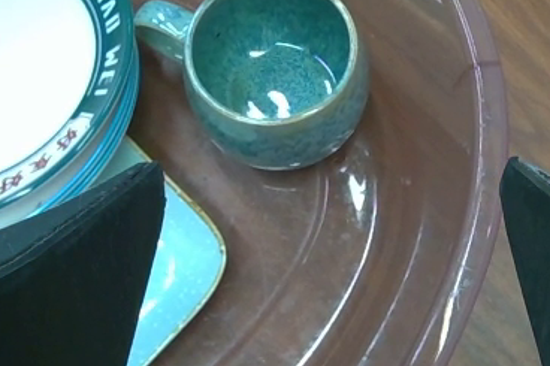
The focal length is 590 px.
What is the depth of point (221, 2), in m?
0.326
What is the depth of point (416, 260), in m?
0.361
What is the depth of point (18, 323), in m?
0.082
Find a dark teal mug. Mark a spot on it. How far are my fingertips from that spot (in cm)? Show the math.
Where the fingertips would meet: pixel (330, 174), depth ≈ 14.9 cm
Dark teal mug: pixel (272, 70), depth ≈ 38.7 cm
Forward = object depth - fingertip depth = 38.7 - 14.9 = 23.8 cm
Right of the fingertips ≈ -4.0 cm
Down from the fingertips ≈ -3.9 cm
Straight-line distance = √(forward² + right² + down²) = √(23.8² + (-4.0)² + (-3.9)²) = 24.4 cm
